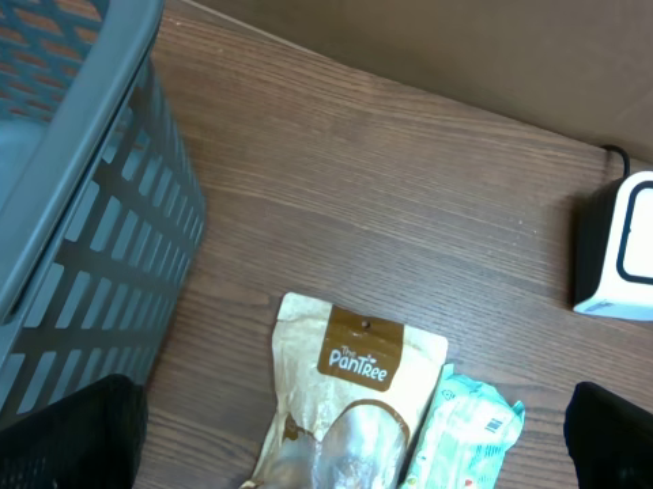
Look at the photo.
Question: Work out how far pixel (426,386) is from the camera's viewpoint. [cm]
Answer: about 37.7 centimeters

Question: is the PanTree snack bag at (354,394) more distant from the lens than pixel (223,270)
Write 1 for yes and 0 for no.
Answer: 0

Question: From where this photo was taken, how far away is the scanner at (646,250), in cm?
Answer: about 34.5 centimeters

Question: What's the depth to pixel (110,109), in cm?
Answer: about 16.1 centimeters

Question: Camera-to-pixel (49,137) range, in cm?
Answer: about 15.8 centimeters

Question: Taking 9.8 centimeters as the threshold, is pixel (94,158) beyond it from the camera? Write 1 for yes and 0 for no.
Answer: 1

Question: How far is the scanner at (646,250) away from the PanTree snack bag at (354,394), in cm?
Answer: about 26.8 centimeters

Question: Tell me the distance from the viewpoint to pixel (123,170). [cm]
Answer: about 21.9 centimeters

